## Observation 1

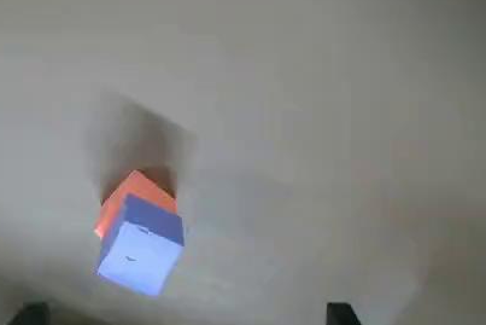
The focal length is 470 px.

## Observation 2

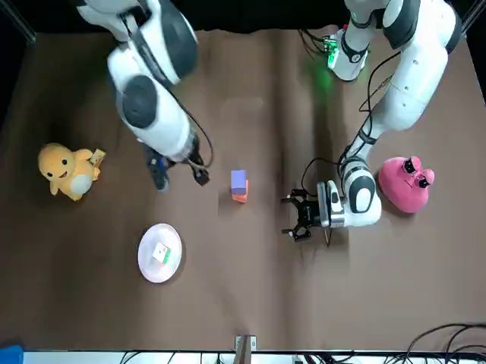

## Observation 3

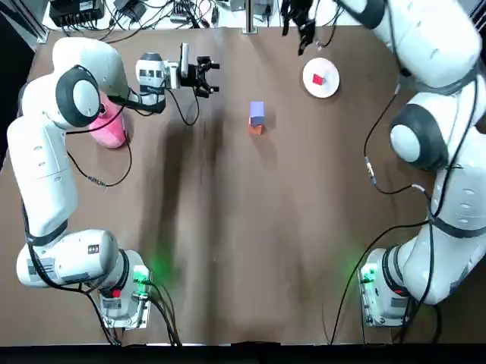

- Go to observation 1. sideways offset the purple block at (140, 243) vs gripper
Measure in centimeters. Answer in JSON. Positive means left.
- {"left_cm": 6.0}
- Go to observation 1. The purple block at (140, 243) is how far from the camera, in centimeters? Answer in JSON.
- {"value_cm": 40.9}
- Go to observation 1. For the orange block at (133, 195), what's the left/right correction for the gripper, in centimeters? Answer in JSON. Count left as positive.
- {"left_cm": 7.5}
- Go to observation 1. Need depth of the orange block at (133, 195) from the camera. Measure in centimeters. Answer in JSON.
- {"value_cm": 45.8}
